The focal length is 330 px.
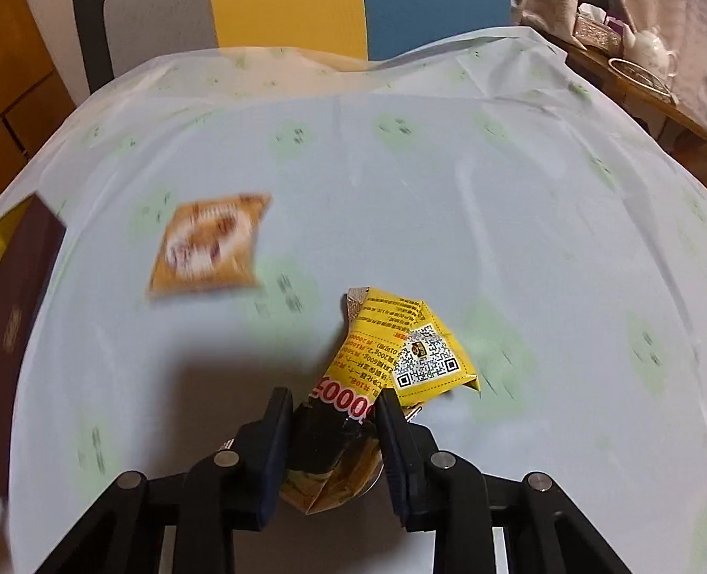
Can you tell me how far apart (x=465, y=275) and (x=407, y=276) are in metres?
0.035

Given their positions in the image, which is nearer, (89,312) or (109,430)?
(109,430)

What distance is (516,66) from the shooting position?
1.645ft

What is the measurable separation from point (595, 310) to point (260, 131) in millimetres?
309

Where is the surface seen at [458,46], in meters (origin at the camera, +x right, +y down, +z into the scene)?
(0.246, -0.550, 0.572)

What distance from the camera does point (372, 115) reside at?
28.2 cm

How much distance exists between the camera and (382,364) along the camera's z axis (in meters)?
0.118

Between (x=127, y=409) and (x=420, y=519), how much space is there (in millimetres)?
161

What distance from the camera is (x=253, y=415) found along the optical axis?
14.2 cm

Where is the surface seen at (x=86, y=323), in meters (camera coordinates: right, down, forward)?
(-0.183, 0.022, 0.170)

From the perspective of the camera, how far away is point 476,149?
0.825 ft

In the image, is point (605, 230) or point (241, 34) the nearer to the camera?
point (605, 230)

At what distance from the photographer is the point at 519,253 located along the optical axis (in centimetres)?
19.2

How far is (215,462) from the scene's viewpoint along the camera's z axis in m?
0.069

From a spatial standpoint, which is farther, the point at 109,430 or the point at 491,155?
the point at 491,155

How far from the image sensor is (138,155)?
0.283 m

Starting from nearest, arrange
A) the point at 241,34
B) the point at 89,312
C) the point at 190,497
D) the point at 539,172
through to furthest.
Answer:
the point at 190,497, the point at 89,312, the point at 539,172, the point at 241,34

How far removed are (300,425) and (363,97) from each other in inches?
12.67

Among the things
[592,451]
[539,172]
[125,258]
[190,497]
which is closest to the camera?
[190,497]

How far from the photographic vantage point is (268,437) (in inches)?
3.26

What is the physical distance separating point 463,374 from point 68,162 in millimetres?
563

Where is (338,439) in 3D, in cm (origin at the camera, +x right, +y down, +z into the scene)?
(-0.4, 5.2, 10.3)

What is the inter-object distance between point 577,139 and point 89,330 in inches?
18.69
